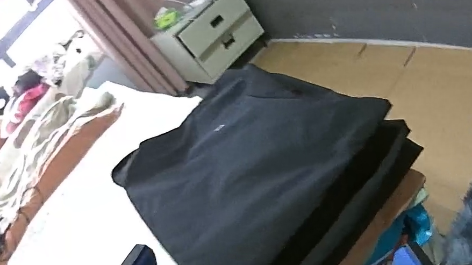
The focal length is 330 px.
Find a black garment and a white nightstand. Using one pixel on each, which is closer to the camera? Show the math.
Black garment: at (256, 158), depth ≈ 33.3 cm
White nightstand: at (216, 31), depth ≈ 149.5 cm
Compare the depths: 33.3 < 149.5
Answer: black garment
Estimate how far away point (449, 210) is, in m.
0.681
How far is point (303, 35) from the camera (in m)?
1.546
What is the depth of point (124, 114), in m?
0.965
